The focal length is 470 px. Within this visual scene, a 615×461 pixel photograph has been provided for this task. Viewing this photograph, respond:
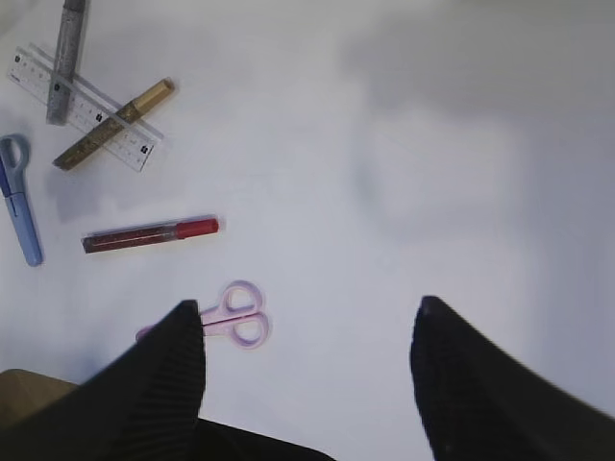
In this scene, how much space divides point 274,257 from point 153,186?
124mm

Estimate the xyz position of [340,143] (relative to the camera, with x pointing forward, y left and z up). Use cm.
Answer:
(34.8, -2.3, 5.1)

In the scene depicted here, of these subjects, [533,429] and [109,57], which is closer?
[533,429]

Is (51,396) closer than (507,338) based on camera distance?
No

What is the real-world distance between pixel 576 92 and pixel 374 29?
5.42 inches

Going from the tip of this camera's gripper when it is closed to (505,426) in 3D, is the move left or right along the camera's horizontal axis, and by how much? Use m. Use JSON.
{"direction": "right", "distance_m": 0.030}

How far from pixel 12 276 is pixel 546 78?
1.606 ft

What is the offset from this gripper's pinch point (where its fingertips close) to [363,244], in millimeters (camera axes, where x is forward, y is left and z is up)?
(228, -41, 2)

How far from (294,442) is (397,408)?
0.09 metres

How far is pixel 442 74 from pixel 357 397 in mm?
243

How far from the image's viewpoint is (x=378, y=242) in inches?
13.60

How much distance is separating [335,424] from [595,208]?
241mm

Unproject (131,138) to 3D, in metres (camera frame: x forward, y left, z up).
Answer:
(0.392, 0.147, 0.061)

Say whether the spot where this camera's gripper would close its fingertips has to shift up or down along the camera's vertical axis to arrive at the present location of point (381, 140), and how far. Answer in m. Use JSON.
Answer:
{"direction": "up", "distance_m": 0.077}

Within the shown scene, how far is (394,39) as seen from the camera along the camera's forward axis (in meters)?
0.33

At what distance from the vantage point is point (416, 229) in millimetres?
336

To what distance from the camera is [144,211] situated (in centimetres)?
40.7

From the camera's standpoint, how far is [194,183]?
1.278 feet

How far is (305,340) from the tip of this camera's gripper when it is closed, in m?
0.26

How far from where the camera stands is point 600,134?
0.971 feet

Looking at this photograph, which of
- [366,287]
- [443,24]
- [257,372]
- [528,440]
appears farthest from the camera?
[257,372]

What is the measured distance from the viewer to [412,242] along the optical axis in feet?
1.11

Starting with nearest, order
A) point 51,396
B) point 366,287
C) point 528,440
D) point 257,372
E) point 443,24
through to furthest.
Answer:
1. point 528,440
2. point 443,24
3. point 366,287
4. point 257,372
5. point 51,396

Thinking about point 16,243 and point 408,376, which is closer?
point 408,376

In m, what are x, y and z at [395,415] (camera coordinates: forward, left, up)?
(0.352, -0.064, -0.151)

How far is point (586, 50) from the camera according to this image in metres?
0.29

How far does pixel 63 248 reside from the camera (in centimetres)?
43.8
